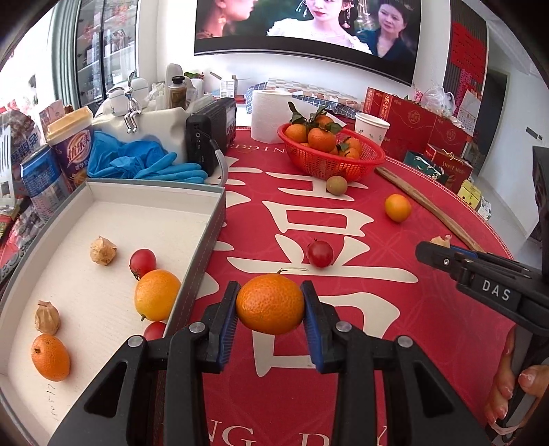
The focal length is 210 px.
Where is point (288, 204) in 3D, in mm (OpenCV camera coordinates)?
(23, -35, 242)

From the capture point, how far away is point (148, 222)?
199 mm

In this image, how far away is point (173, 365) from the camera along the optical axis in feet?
0.182

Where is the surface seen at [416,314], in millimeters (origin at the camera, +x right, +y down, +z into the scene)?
(134, 72, 148)

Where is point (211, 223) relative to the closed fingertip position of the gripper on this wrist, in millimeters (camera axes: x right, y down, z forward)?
(-45, -44, 32)

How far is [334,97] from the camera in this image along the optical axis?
4.022 feet

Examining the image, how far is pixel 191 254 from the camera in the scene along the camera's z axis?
6.96 inches

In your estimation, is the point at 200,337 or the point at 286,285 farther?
the point at 286,285

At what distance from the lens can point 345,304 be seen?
0.510ft

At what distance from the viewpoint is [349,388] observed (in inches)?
1.88

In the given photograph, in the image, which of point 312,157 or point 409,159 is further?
point 409,159

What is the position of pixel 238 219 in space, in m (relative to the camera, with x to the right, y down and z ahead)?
(-0.032, -0.016, 0.219)

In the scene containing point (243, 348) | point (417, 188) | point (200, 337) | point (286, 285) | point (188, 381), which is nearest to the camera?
point (188, 381)

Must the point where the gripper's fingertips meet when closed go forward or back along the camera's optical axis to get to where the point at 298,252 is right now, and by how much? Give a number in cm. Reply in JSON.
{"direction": "forward", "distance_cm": 6.1}

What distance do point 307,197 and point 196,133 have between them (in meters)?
0.159

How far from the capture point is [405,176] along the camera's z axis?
346 millimetres

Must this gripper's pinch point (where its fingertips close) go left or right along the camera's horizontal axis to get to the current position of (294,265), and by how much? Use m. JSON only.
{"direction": "right", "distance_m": 0.022}

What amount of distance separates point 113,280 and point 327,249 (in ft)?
0.625

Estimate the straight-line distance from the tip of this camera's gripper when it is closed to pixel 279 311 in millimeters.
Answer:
38

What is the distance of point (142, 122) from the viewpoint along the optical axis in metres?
0.208

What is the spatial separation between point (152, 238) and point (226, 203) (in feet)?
0.304

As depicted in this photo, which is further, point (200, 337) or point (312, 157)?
point (312, 157)

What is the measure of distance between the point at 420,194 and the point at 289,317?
33.1 cm

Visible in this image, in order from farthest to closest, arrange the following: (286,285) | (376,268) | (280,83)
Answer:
1. (280,83)
2. (376,268)
3. (286,285)

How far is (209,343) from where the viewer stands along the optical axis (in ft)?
0.236

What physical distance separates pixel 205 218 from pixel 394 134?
1.424m

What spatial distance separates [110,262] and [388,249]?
284mm
